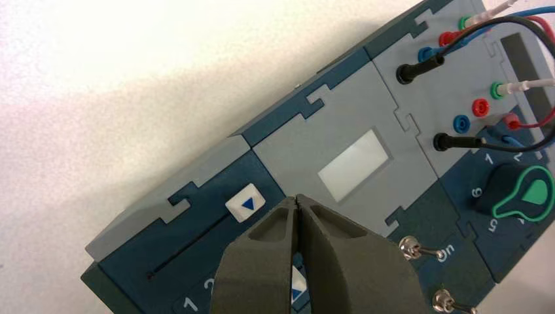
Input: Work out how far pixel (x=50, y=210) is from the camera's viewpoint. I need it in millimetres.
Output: Its depth is about 209 millimetres.
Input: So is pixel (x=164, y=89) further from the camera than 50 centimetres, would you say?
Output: Nope.
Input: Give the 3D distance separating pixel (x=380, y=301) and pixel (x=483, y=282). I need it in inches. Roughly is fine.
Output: approx 8 inches
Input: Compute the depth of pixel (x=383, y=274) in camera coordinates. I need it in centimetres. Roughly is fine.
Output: Roughly 7 centimetres.
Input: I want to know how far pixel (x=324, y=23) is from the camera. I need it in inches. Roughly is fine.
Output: I'd estimate 11 inches.
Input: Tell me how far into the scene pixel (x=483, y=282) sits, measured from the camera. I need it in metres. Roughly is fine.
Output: About 0.22 metres from the camera.
